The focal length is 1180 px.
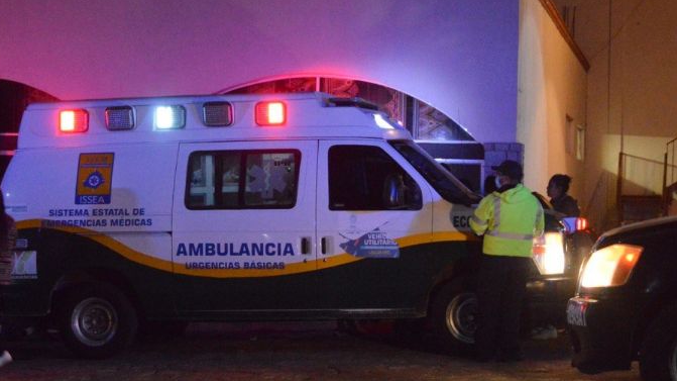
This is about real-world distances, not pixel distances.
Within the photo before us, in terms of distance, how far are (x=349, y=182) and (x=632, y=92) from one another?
57.1ft

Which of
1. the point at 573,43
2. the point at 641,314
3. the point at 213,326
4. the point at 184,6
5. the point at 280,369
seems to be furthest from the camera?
the point at 573,43

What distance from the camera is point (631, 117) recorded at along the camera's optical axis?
2697cm

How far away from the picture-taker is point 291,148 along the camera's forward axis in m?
11.0

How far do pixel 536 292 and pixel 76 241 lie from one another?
441 centimetres

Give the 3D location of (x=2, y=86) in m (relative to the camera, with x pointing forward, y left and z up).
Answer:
(17.06, 4.88, 1.51)

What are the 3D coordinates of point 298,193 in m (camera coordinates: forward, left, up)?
(11.00, 0.38, -0.03)

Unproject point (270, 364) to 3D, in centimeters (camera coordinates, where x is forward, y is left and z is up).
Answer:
(1064, 61, -157)

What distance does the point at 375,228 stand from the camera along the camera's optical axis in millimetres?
10875

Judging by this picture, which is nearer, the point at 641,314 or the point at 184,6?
the point at 641,314

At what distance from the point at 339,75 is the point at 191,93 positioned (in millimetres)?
2127

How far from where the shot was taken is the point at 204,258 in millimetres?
11146

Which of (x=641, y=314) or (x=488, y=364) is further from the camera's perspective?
(x=488, y=364)

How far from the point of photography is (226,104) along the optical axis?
11.2 meters

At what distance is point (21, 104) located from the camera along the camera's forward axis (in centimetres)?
1698

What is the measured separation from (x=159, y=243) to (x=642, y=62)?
1809cm

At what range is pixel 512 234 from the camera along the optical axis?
10438 millimetres

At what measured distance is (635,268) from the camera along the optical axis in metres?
7.73

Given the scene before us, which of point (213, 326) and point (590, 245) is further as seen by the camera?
point (213, 326)

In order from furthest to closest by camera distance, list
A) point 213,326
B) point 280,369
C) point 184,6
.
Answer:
point 184,6 → point 213,326 → point 280,369

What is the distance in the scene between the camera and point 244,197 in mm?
11120

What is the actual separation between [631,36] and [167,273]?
714 inches

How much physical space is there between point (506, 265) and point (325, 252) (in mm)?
1693
